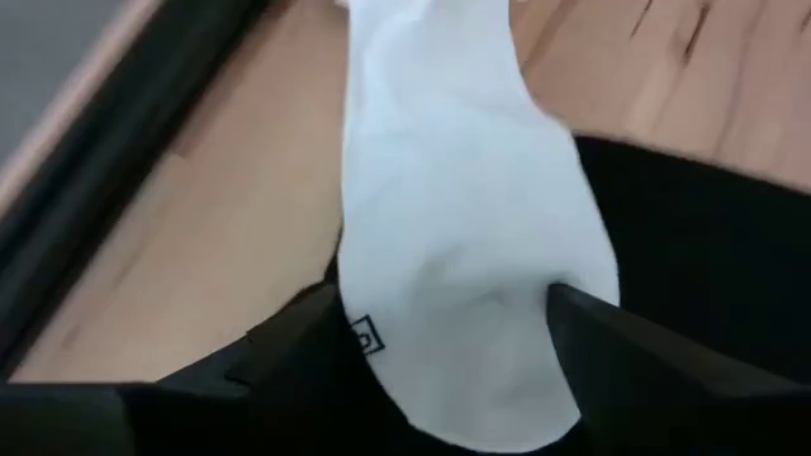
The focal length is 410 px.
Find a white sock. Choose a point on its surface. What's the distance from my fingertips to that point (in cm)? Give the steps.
Where the fingertips would meet: pixel (446, 303), depth ~ 11.0 cm
White sock: pixel (474, 228), depth ~ 11.0 cm
Ahead = object depth - fingertip depth = 11.0 - 11.0 = 0.0 cm
Right of the fingertips ~ 0.7 cm
Down from the fingertips ~ -2.0 cm
Distance = sqrt(ahead**2 + right**2 + down**2) = sqrt(0.0**2 + 0.7**2 + (-2.0)**2) = 2.1 cm
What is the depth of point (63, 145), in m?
0.128
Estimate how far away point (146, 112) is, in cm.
13.3
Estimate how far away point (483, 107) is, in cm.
13.3
